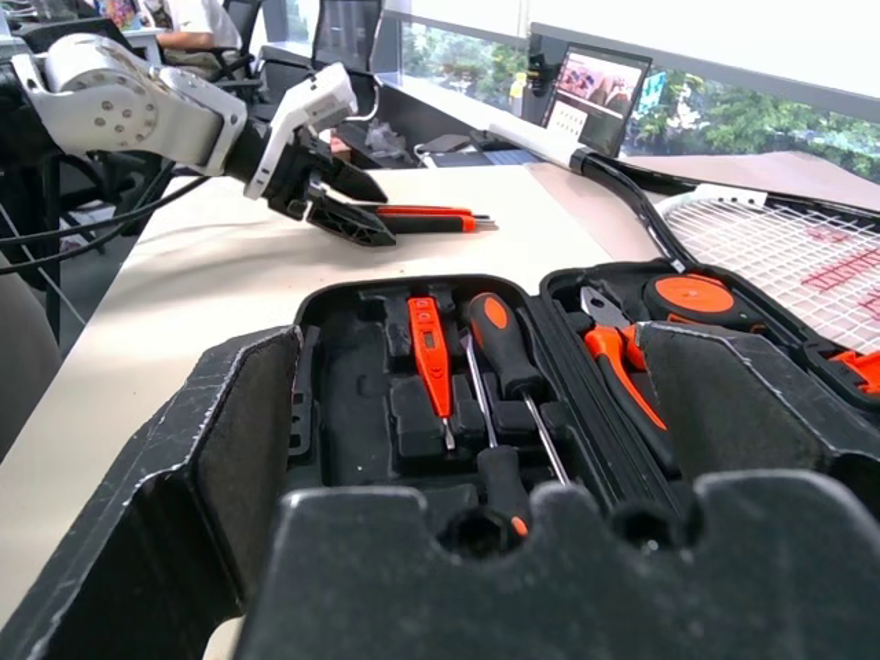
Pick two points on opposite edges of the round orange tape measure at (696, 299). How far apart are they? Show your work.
True size ~ 6.3 cm
Endpoints: (643, 292), (751, 307)
Size in pixels = sqrt((751 - 643)**2 + (307 - 292)**2) = 109 px
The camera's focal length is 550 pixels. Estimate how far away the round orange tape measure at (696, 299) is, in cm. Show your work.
Distance = focal length * true size / size in pixels = 550 * 6.3 / 109 = 31.8 cm
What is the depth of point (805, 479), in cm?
5.0
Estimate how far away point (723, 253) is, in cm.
43.0
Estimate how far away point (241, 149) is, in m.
0.390
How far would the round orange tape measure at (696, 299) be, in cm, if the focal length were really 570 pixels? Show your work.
Distance = focal length * true size / size in pixels = 570 * 6.3 / 109 = 32.9 cm
